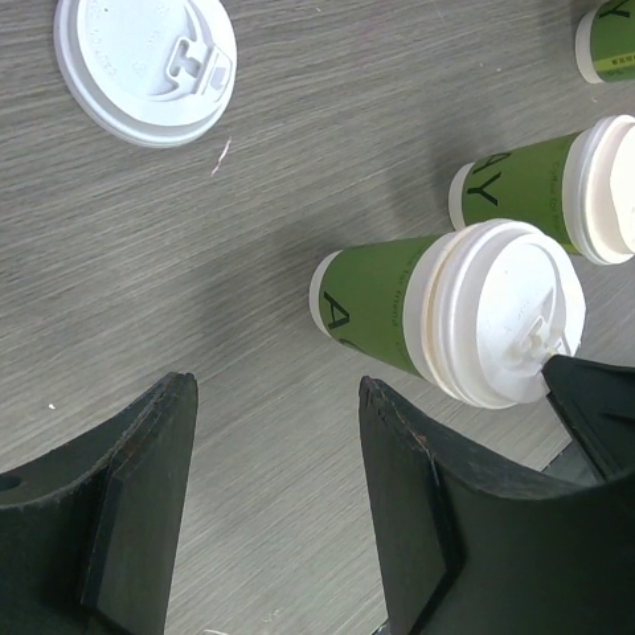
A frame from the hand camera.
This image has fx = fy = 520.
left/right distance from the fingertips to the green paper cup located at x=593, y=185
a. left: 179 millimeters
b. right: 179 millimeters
b.
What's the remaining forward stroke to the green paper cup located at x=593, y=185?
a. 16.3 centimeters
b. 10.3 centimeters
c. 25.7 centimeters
a.
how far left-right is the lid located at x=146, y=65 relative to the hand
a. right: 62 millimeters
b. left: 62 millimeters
b.
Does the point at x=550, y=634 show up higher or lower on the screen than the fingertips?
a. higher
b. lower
b.
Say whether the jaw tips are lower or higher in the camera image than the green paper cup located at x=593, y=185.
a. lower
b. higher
a.
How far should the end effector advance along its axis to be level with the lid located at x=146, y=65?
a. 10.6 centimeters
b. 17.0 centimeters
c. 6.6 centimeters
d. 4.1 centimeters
b.
